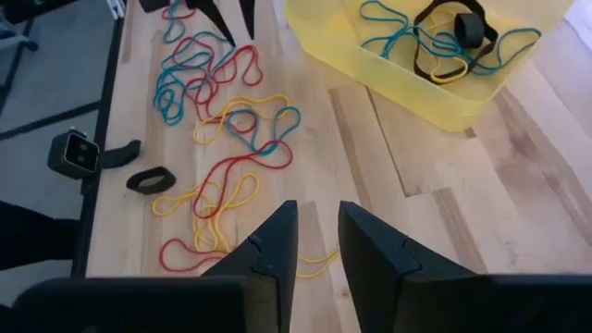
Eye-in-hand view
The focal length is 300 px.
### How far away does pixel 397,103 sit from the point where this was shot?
Roughly 34.0 centimetres from the viewpoint.

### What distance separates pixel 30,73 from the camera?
It's about 205.9 centimetres away.

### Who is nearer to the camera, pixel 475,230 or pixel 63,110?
pixel 475,230

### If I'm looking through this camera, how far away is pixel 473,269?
Pixel 473,269 sits about 25.5 centimetres away.

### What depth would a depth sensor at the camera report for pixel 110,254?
34.3 centimetres from the camera.

